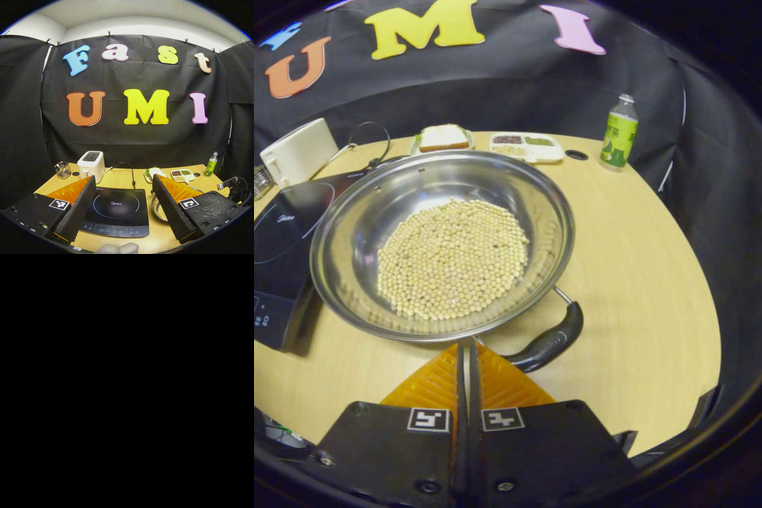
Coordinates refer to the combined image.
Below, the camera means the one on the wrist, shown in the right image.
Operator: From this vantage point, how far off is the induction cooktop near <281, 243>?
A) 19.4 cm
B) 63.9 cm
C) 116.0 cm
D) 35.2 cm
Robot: A
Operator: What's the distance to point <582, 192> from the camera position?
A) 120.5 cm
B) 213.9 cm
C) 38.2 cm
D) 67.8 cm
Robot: C
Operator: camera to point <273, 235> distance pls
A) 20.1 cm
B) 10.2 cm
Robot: A
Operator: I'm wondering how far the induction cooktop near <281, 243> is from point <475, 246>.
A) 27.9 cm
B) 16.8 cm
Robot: A
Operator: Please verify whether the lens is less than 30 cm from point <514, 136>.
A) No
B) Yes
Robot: A
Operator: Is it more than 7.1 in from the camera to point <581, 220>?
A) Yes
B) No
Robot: A
